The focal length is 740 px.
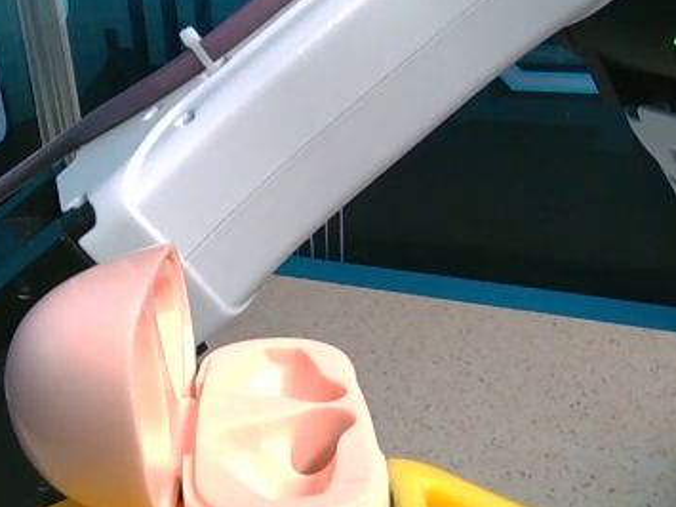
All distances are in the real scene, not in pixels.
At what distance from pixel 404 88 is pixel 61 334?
0.16m

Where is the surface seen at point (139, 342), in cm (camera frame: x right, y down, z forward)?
(-1.8, 0.8, 6.8)

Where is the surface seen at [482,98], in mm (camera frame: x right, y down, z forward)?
(139, -150, 725)

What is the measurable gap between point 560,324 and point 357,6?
0.56 metres

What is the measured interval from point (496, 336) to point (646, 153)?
0.711ft

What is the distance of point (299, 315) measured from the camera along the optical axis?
73.0cm

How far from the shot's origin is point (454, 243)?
0.80 m

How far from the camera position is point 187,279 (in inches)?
7.66

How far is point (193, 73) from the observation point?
206 millimetres

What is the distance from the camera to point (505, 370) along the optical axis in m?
0.64

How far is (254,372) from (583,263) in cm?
71.5

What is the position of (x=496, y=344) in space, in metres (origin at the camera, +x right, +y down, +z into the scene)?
(0.140, 0.080, 0.675)

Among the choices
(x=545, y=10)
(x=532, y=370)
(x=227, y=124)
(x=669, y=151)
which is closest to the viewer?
(x=227, y=124)

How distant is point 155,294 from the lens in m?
0.08

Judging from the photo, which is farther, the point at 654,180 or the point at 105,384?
the point at 654,180

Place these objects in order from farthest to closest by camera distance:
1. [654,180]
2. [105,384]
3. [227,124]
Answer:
1. [654,180]
2. [227,124]
3. [105,384]

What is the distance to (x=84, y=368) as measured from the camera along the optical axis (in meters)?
0.06

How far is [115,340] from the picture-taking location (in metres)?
0.07

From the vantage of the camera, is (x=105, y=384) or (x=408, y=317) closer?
(x=105, y=384)

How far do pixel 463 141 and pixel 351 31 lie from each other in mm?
570

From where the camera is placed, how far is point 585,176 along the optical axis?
724mm

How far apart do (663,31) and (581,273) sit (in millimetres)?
545

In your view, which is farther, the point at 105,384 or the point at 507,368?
the point at 507,368
